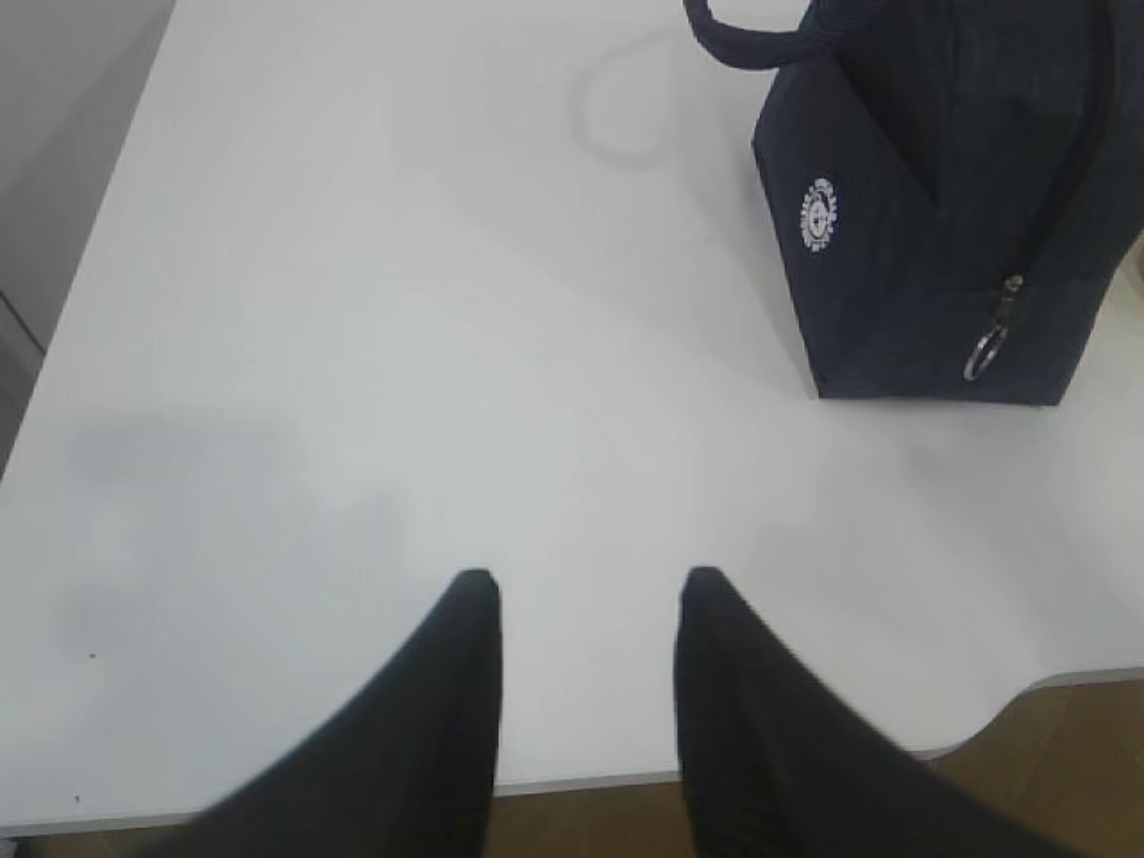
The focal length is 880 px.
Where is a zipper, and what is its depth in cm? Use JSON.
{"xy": [1062, 195], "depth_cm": 30.4}
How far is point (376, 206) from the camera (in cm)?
51.3
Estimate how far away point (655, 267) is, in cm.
48.8
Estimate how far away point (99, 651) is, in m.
0.350
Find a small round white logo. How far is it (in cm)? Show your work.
Pixel: (819, 204)
Endpoints: (819, 179), (819, 251)
Size in the image = 251 - 179 = 72 px
True size ≈ 3.3 cm
Depth = focal length × true size / size in the image = 880 × 3.3 / 72 = 40.3 cm
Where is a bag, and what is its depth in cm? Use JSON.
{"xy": [951, 143], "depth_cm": 30.7}
